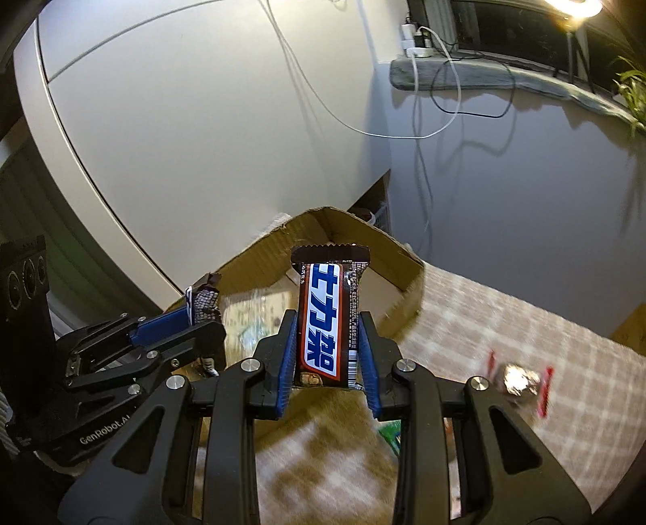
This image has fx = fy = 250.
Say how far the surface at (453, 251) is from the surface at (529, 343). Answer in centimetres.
The distance is about 61 cm.
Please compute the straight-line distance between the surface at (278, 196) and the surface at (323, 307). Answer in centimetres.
Estimated: 36 cm.
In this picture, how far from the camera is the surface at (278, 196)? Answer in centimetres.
Roughly 43 cm.
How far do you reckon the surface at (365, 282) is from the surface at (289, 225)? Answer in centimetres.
It's about 11 cm.
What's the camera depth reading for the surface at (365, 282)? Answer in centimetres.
Its depth is about 28 cm.
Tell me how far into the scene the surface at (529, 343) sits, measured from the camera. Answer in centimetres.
It's roughly 18 cm from the lens.
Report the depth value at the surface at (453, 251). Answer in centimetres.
Looks like 74 cm.
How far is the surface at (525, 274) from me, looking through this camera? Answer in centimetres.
57 cm from the camera.
